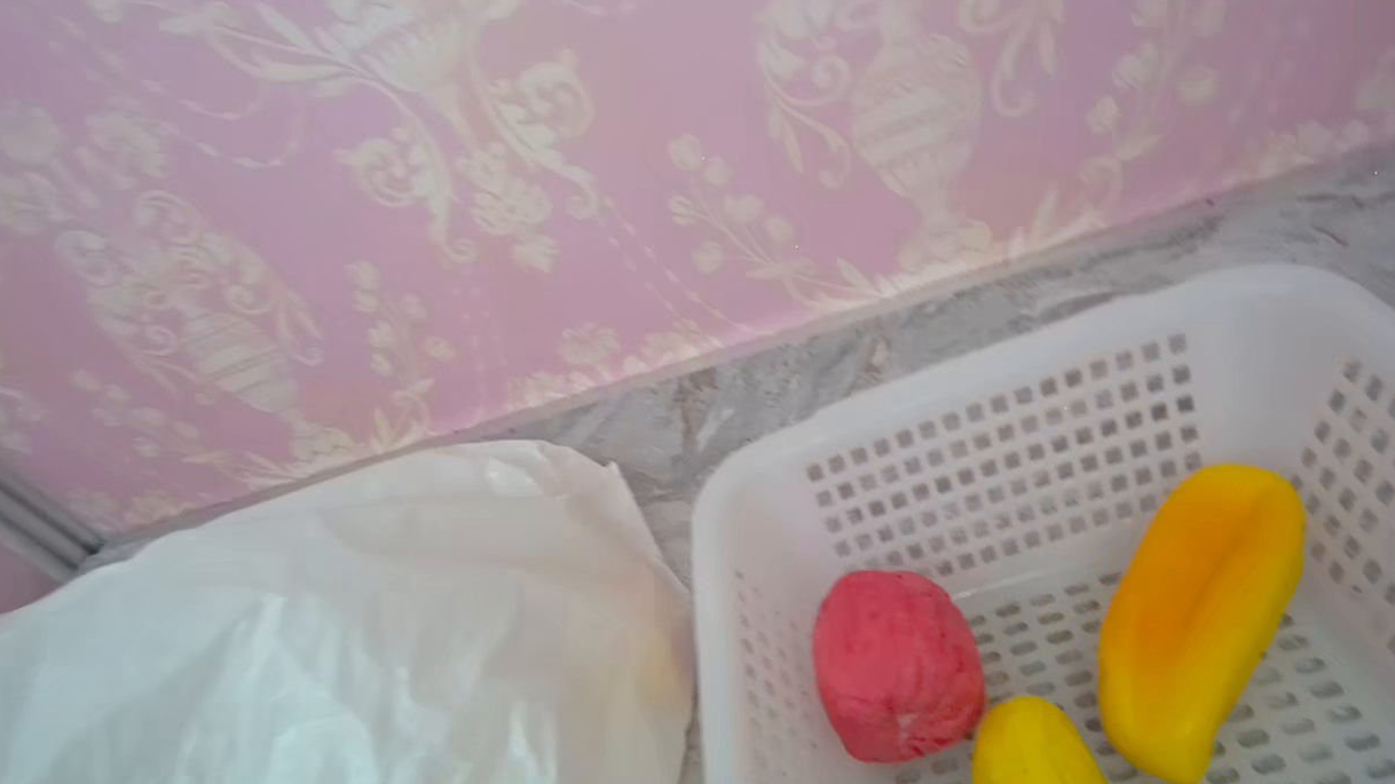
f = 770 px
Along the horizontal axis of the image, is the pink fruit seen at <896, 667> left or right of the orange fruit seen at <1199, 618>?
Answer:
left
Is the pink fruit seen at <896, 667> narrow enough to fit between fingers with a 28 mm opening?
Answer:
no
